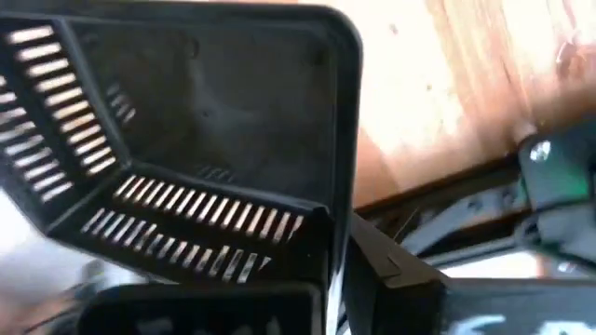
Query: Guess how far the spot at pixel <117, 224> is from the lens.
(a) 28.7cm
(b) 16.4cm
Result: b
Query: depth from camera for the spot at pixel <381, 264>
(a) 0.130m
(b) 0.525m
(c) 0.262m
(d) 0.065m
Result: d
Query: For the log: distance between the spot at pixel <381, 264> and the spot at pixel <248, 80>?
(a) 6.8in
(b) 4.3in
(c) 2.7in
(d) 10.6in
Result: b
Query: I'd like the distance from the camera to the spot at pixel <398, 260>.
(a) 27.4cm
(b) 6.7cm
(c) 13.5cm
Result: b
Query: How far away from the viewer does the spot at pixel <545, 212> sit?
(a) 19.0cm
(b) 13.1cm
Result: a
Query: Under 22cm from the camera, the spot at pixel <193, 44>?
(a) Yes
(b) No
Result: a
